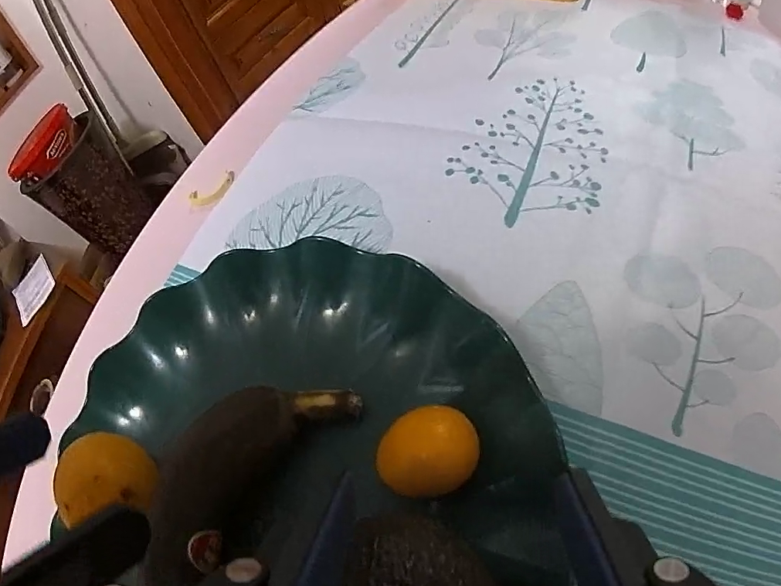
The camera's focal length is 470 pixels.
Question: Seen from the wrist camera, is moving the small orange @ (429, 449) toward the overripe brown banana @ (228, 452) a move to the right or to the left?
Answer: left

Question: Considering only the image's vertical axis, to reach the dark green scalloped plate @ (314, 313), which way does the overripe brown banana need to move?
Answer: up

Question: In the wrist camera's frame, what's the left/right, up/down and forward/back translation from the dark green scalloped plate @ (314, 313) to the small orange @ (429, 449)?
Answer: right by 5.3 cm, down by 4.8 cm, back by 4.7 cm

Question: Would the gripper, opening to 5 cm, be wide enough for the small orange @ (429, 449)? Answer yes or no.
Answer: yes

